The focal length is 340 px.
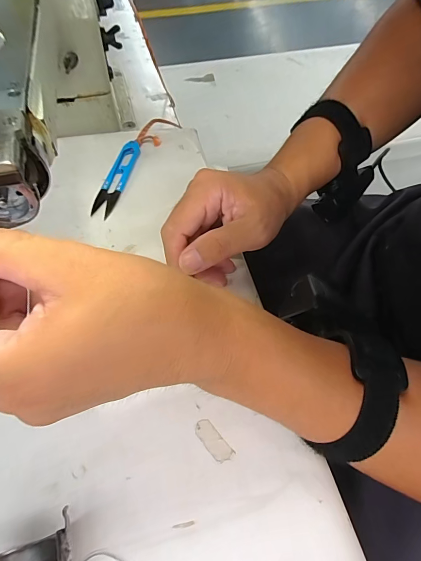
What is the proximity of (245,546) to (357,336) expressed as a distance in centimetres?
14.0

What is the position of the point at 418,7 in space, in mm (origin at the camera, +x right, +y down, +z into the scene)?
(185, -240, 318)

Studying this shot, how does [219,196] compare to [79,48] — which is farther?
[79,48]

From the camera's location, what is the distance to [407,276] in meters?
0.390

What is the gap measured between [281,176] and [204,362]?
20.1 centimetres

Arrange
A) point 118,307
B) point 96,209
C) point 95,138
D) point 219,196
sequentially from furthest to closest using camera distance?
point 95,138
point 96,209
point 219,196
point 118,307

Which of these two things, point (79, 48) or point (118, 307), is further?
point (79, 48)

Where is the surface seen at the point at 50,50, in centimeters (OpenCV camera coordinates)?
(-14.2, -20.3, 32.6)

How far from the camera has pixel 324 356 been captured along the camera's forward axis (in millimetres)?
163

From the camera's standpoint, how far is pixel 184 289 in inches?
5.80

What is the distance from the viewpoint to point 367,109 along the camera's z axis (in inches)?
12.52

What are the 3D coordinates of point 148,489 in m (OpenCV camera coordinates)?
(-0.039, 0.131, 0.203)

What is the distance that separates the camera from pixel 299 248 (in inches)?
18.46

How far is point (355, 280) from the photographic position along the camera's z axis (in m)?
0.416

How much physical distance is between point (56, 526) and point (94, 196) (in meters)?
0.276

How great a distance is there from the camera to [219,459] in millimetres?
213

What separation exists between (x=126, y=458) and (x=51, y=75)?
0.346 metres

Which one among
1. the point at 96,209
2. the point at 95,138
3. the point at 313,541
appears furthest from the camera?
the point at 95,138

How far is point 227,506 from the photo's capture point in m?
0.197

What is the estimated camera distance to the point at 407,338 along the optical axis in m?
0.338

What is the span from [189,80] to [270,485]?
973 mm

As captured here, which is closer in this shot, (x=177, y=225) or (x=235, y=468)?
(x=235, y=468)

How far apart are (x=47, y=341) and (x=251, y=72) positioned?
1.038 metres
